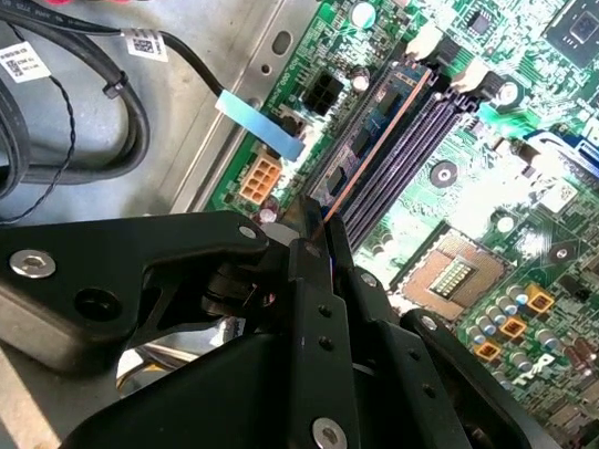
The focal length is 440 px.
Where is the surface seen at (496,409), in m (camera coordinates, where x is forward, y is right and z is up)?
(0.091, 0.042, -0.039)

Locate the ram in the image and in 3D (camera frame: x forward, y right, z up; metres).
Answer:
(374, 139), at (0.177, 0.030, 0.034)

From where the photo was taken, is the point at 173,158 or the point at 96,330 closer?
the point at 96,330

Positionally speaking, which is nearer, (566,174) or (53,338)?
(53,338)

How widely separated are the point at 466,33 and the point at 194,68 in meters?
0.10

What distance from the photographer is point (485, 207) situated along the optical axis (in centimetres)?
19.7

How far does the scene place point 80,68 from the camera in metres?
0.18

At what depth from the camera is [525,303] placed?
217 mm

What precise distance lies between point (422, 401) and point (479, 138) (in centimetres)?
13.6

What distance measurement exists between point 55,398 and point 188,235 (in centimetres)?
4.4

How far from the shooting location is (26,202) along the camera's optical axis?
0.20m

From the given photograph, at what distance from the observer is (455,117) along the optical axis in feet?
0.56

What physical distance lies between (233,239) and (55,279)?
4.4 cm

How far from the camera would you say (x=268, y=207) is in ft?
0.59

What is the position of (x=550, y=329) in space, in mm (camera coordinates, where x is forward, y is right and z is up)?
(230, 133, -56)

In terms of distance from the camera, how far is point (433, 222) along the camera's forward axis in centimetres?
20.0

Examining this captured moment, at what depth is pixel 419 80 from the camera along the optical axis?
0.16 metres

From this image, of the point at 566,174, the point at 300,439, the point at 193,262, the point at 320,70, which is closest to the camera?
the point at 300,439
